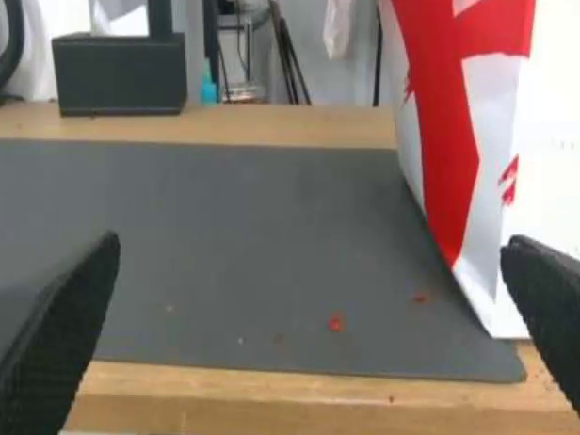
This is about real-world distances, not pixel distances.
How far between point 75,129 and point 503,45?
62.9cm

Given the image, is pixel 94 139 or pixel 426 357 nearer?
pixel 426 357

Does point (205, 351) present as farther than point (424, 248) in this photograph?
No

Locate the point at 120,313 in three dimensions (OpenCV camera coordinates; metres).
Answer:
(-0.106, 0.045, 0.279)

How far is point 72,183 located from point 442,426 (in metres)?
0.435

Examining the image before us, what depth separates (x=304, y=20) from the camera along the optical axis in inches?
108.22

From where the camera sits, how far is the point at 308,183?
0.500 m

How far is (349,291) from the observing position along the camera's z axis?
306 mm

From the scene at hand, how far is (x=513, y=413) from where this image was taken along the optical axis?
21.4 centimetres

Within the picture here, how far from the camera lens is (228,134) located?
676 mm

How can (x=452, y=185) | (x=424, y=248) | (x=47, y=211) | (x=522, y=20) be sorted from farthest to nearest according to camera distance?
(x=47, y=211) → (x=424, y=248) → (x=452, y=185) → (x=522, y=20)

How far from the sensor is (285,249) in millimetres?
361

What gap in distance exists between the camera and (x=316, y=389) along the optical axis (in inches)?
8.69

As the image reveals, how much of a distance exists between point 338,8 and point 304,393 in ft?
0.671

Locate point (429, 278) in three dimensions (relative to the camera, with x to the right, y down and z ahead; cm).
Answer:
(9.8, 3.2, 32.1)

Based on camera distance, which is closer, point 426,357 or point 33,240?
point 426,357

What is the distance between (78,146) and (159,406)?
478 mm

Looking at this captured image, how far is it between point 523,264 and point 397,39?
23.1 cm

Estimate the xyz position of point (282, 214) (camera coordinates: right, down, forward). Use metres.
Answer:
(-0.006, -0.002, 0.422)

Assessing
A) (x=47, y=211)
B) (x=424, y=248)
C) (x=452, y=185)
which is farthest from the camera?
(x=47, y=211)

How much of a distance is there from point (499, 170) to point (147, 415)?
205mm

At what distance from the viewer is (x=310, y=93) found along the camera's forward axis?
2900 mm

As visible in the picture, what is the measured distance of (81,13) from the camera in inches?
32.26
